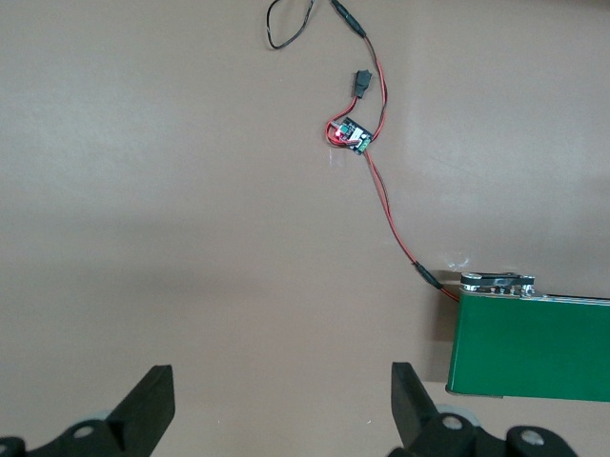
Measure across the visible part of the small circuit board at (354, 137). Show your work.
Actual size ≈ 5.0 cm
Endpoints: (339, 126), (367, 146)
Size in pixels = √((367 - 339)² + (146 - 126)²) = 34 px
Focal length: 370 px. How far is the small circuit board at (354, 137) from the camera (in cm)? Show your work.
Distance = focal length × actual size / size in pixels = 370 × 5.0 / 34 = 54.4 cm
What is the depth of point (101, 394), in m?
0.600
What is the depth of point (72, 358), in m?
0.590
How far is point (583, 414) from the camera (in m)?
0.626
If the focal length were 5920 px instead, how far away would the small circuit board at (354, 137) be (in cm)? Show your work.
Distance = focal length × actual size / size in pixels = 5920 × 5.0 / 34 = 870.6 cm
